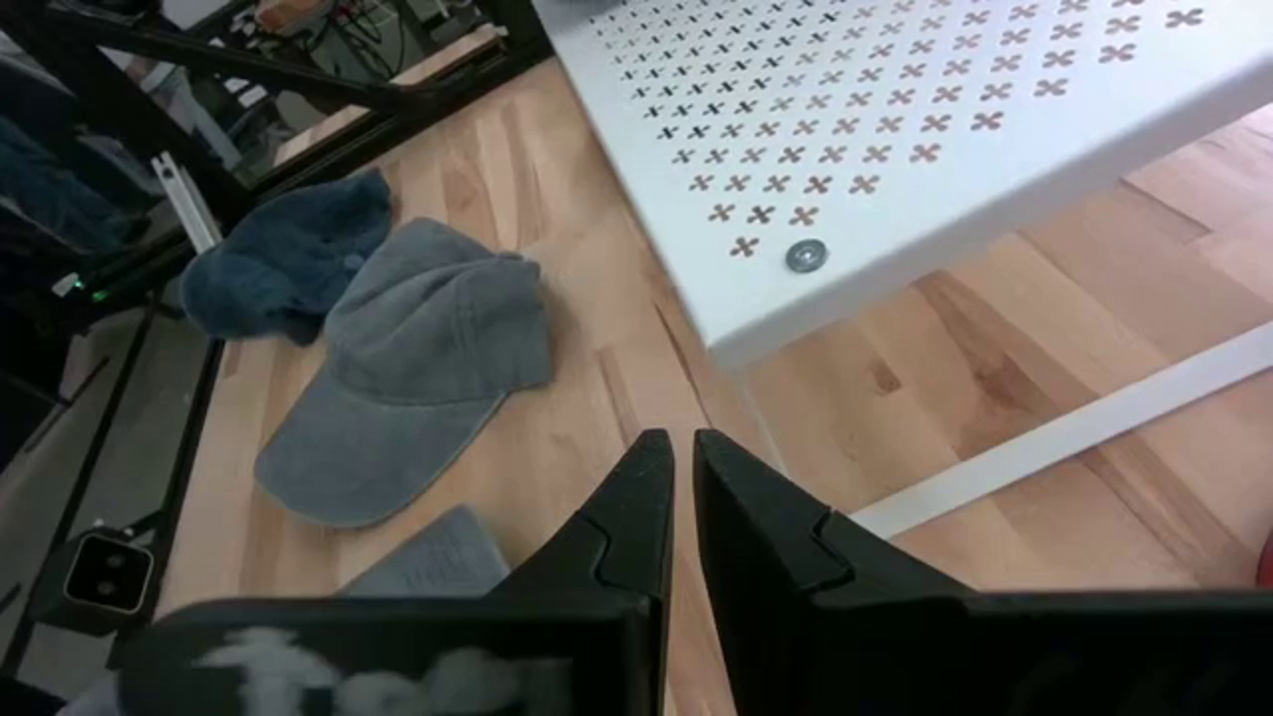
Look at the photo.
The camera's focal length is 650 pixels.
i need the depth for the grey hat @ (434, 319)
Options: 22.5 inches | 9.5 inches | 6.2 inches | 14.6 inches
14.6 inches

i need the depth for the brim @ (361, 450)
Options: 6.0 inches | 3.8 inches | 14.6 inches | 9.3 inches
14.6 inches

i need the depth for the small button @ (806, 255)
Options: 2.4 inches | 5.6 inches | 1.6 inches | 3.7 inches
5.6 inches

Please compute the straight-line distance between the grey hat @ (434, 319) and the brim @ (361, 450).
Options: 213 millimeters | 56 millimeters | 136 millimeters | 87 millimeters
87 millimeters

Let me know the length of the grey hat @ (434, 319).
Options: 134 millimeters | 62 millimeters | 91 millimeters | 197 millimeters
197 millimeters

